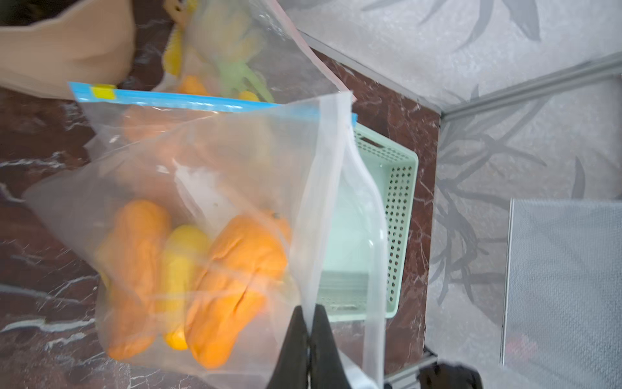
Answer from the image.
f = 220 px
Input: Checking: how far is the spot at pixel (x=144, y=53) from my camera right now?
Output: 0.314 metres.
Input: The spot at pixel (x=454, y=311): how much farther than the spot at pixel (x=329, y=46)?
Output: 0.169 metres.
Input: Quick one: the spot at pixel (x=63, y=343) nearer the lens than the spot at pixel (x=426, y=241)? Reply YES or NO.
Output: YES.
